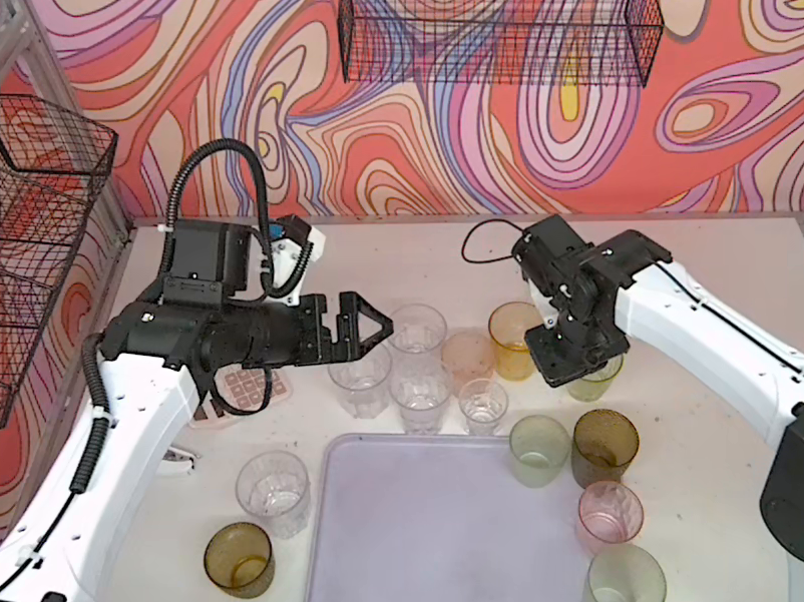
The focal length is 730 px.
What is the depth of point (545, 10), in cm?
99.3
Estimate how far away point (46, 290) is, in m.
0.729
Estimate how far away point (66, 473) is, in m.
0.463
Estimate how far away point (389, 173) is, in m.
1.205
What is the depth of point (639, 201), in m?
1.258
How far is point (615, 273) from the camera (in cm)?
63.0
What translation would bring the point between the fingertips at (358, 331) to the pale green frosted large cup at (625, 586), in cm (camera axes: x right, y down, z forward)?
29.8, 29.4, 5.3
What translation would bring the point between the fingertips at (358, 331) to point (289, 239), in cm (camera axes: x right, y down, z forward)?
-5.8, -9.2, -7.5
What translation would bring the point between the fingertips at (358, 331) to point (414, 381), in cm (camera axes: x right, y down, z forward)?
5.2, 7.9, 21.1
